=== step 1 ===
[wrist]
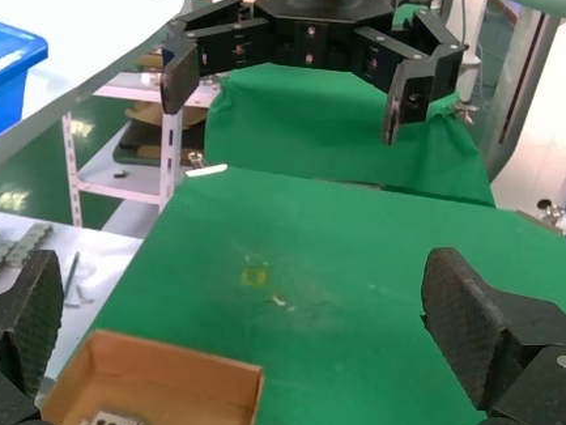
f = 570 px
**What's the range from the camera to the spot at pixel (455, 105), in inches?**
~55.9 inches.

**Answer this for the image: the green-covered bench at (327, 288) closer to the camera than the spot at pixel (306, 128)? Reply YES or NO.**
YES.

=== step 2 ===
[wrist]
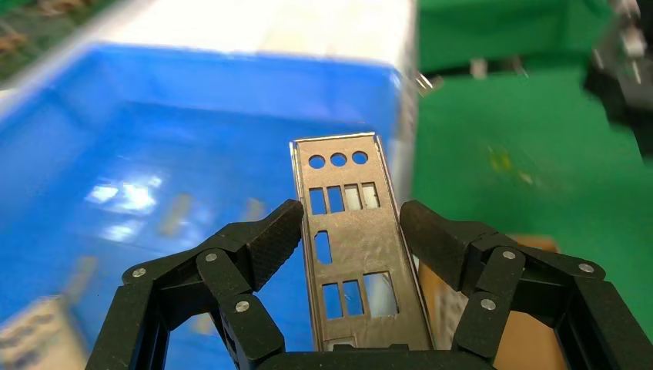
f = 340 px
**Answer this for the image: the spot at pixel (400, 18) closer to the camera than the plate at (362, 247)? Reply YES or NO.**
NO.

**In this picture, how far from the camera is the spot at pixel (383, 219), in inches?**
~6.6 inches.

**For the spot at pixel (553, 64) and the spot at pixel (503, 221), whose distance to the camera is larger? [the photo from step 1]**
The spot at pixel (553, 64).

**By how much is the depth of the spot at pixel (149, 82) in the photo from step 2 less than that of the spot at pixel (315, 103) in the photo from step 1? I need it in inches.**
41.8 inches.

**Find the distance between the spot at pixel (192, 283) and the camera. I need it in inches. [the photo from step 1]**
~28.2 inches.

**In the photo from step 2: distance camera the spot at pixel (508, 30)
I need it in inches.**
~45.6 inches.

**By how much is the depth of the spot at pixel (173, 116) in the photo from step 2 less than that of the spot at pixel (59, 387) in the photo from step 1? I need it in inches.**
5.4 inches.

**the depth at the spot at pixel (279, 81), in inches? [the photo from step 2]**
~12.9 inches.

